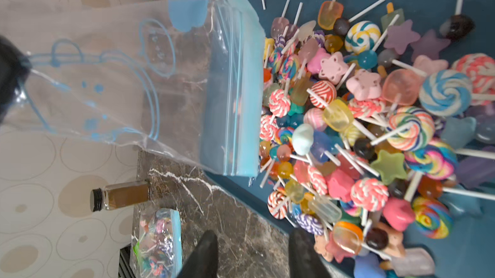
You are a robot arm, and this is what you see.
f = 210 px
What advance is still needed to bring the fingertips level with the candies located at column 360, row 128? 7.6 centimeters.
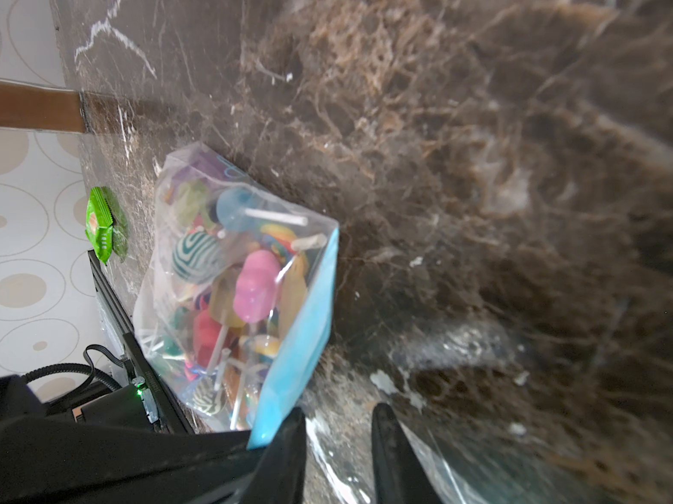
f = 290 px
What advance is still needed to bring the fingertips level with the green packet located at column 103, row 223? 24.3 centimeters.
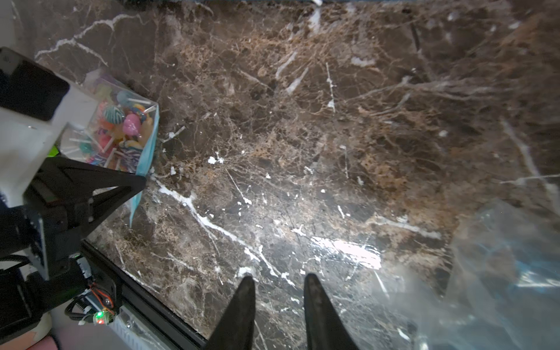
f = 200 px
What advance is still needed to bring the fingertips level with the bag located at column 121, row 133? 16.7 centimeters.
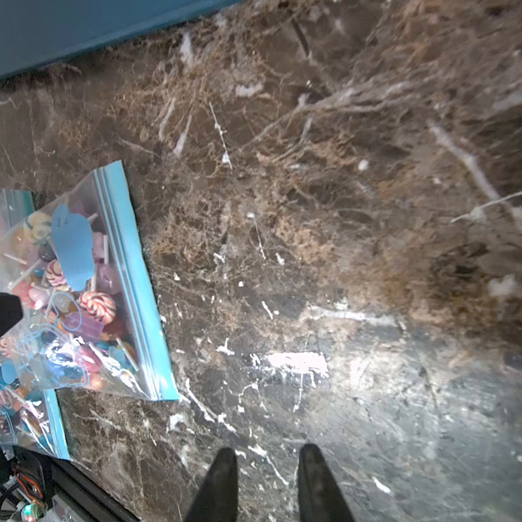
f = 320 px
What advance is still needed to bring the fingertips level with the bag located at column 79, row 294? 14.6 centimeters.
